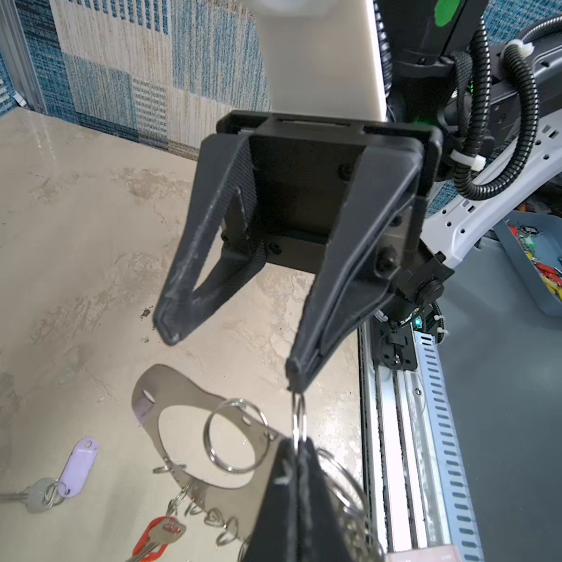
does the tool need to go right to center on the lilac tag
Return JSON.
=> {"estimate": false}
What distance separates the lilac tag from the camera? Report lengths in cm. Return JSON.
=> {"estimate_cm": 30.9}
